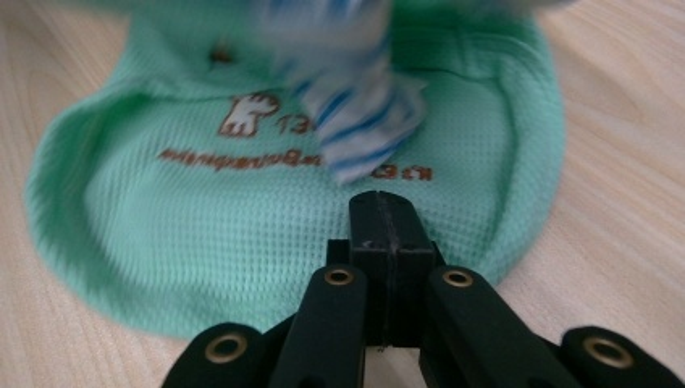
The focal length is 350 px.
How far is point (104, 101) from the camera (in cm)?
12.1
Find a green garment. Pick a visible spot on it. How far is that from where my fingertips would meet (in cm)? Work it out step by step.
Where the fingertips would meet: pixel (369, 214), depth ≈ 11.2 cm
Green garment: pixel (162, 235), depth ≈ 9.5 cm
Ahead = object depth - fingertip depth = 9.5 - 11.2 = -1.7 cm
Right of the fingertips ≈ -5.8 cm
Down from the fingertips ≈ 0.5 cm
Distance = √(ahead² + right² + down²) = √((-1.7)² + (-5.8)² + 0.5²) = 6.1 cm
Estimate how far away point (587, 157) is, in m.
0.12
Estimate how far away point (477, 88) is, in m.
0.12
